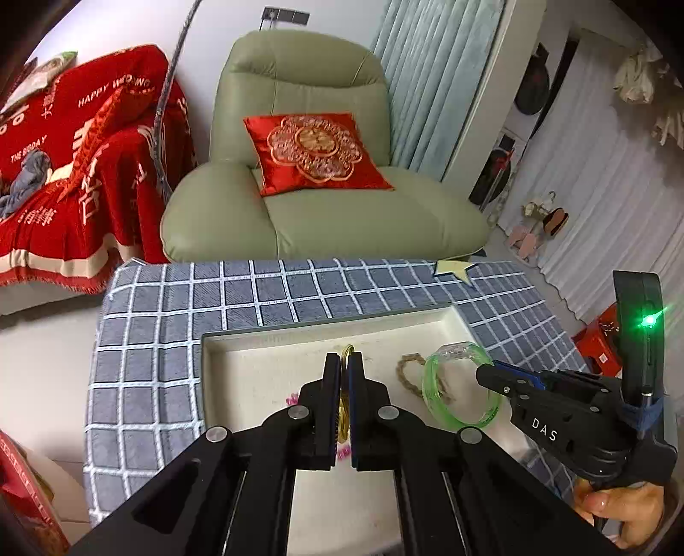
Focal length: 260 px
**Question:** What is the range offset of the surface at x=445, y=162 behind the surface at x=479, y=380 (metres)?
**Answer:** 0.835 m.

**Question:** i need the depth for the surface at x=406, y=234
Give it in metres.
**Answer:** 0.657 m.

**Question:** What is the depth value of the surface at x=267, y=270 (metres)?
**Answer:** 0.324 m.

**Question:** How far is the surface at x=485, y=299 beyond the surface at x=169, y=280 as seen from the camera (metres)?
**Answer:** 0.131 m.

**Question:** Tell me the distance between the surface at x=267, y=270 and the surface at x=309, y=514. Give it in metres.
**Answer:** 0.275 m.

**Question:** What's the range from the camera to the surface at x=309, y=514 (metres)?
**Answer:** 0.151 m.

